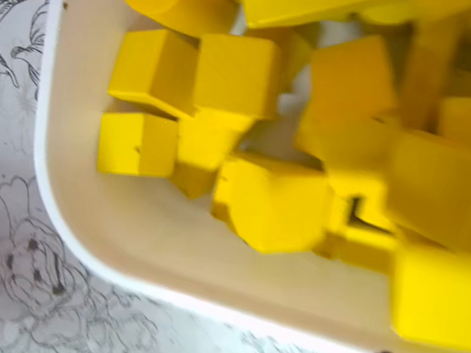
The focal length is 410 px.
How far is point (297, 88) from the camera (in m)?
0.200
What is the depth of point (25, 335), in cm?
24.6
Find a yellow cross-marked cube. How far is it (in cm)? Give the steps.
Location: (138, 137)
Opposite edges: (99, 141), (175, 146)
Size in pixels = sqrt((175 - 99)^2 + (146 - 141)^2) = 76 px
True size ≈ 3.3 cm
Depth = focal length * true size / size in pixels = 410 * 3.3 / 76 = 17.8 cm
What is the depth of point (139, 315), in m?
0.230
